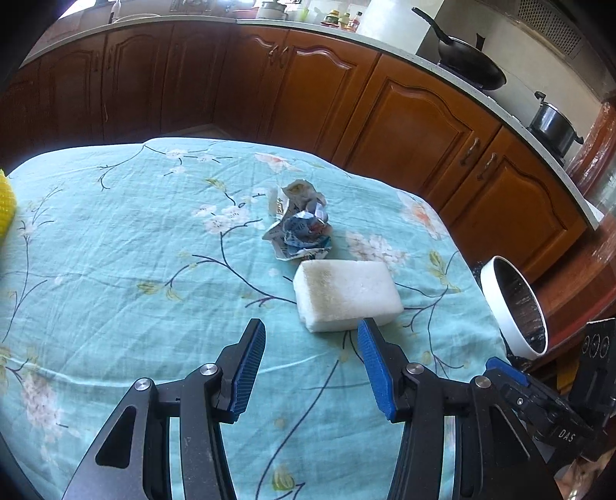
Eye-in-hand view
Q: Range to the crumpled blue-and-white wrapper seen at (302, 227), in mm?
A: 210
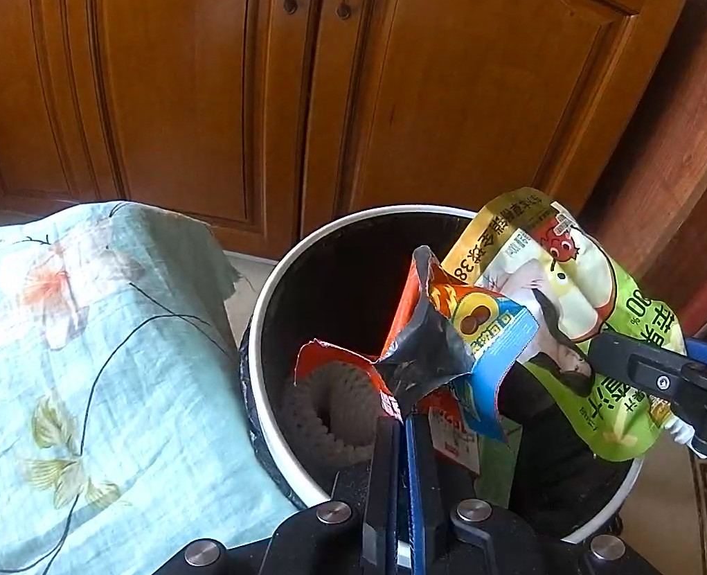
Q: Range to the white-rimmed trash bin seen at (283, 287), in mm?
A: 208
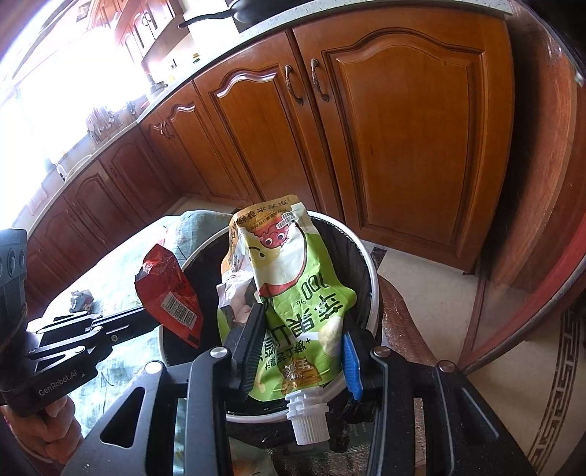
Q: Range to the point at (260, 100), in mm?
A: 548
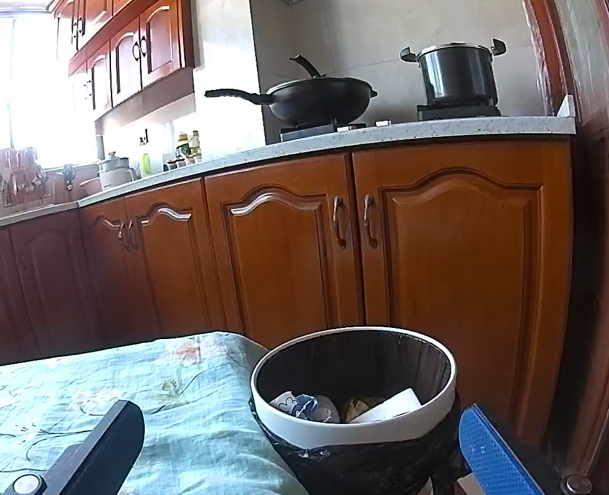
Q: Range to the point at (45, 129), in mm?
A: 1961
